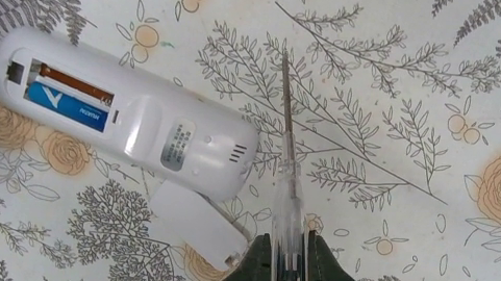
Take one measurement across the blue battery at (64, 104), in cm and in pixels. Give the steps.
Actual span ≈ 4.3 cm
Edge pixels: (28, 88), (104, 122)
Span in the image = √((104 − 28)² + (122 − 88)²) = 83 px
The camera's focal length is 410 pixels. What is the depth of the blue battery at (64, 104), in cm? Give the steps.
Distance from the camera = focal length × actual span / span in the image = 410 × 4.3 / 83 = 21.2 cm
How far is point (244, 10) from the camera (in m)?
0.209
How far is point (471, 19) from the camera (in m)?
0.200
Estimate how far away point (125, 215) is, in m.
0.241
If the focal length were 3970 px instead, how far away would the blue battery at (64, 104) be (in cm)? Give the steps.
Distance from the camera = focal length × actual span / span in the image = 3970 × 4.3 / 83 = 205.7 cm
